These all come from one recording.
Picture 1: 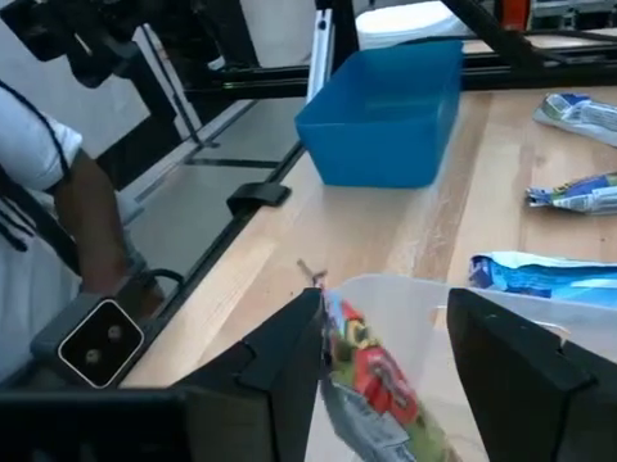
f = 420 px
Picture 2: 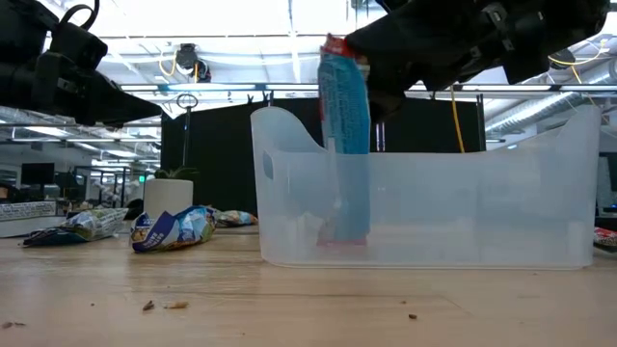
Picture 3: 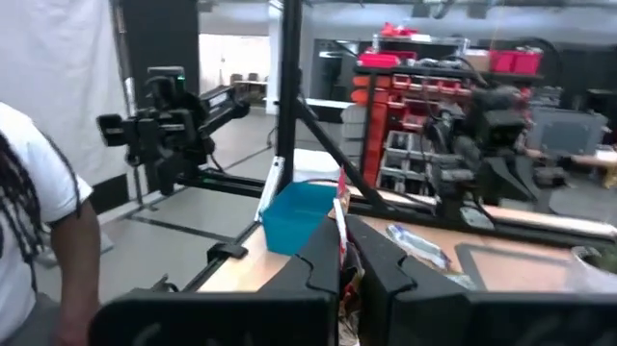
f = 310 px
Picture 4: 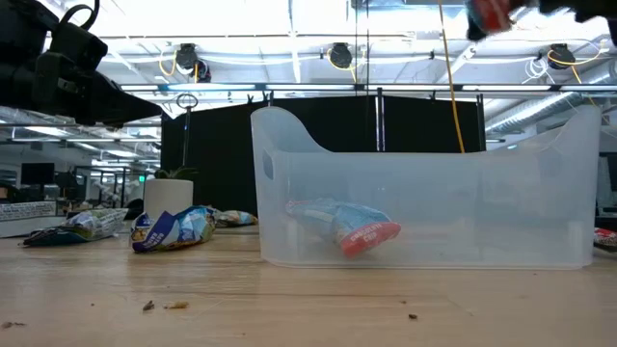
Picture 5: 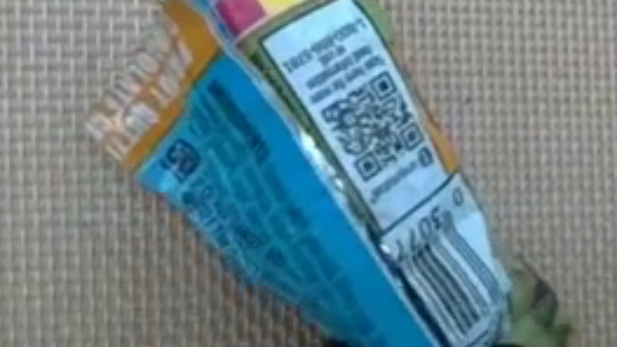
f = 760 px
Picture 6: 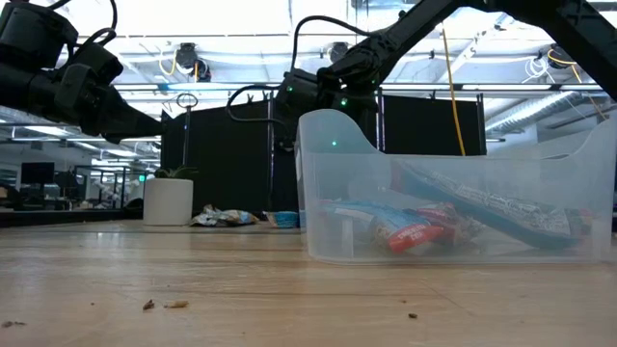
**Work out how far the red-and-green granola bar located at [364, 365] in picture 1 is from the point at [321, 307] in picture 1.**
About 17 mm.

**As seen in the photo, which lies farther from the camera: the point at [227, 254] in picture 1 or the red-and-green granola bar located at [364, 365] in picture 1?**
The point at [227, 254] in picture 1.

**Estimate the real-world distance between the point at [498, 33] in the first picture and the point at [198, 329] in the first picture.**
About 417 mm.

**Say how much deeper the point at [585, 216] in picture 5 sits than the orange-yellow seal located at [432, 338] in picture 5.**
About 24 mm.

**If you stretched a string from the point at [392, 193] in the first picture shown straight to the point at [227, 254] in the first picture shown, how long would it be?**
About 151 mm.

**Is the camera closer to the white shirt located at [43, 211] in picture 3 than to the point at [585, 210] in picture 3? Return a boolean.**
True

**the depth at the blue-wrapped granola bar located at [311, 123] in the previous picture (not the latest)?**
About 88 mm.

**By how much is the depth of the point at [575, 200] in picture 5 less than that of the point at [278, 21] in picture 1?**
3193 mm.

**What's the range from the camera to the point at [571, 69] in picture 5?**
About 117 mm.

